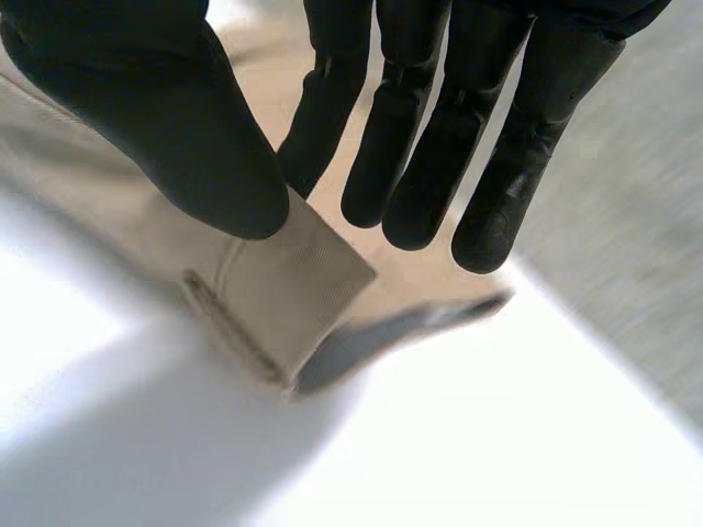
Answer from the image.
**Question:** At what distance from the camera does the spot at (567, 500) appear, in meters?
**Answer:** ~0.287 meters.

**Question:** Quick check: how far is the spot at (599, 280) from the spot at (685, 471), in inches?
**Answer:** ~9.1 inches.

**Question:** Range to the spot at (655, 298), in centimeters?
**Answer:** ~54.6 centimeters.

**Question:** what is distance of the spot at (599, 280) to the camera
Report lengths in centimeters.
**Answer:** ~57.5 centimeters.

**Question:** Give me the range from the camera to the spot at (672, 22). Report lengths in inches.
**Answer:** ~18.9 inches.

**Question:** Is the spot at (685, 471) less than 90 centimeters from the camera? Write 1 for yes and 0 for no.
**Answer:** 1

